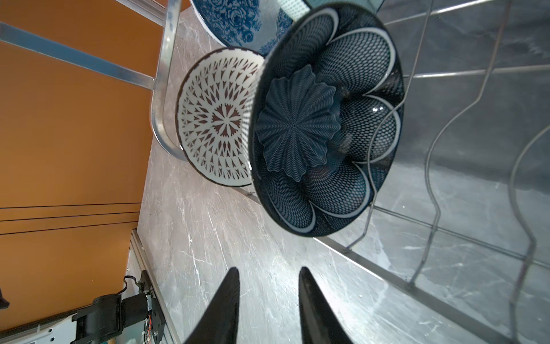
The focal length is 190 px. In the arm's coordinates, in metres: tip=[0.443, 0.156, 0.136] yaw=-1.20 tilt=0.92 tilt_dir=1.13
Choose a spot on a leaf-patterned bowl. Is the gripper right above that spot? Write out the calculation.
Leaf-patterned bowl: at (314, 189)
Spot straight below the gripper: (356, 240)
Error right in the image ≈ -0.004 m
Error up in the image ≈ 0.042 m
Image right, in the arm's axes = (cos(yaw), sin(yaw)) = (cos(-1.20), sin(-1.20)) = (0.362, -0.932)
Image up, in the arm's axes = (-sin(yaw), cos(yaw)) = (0.932, 0.362)
Move = error right × image right + error up × image up = -0.004 × (0.362, -0.932) + 0.042 × (0.932, 0.362) = (0.038, 0.019) m
Target = tip + move = (0.443, 0.156) + (0.038, 0.019) = (0.481, 0.175) m
Distance to move = √(0.038² + 0.019²) = 0.042 m
Lined up (within 0.02 m)? 0.042 ≥ 0.02, so no
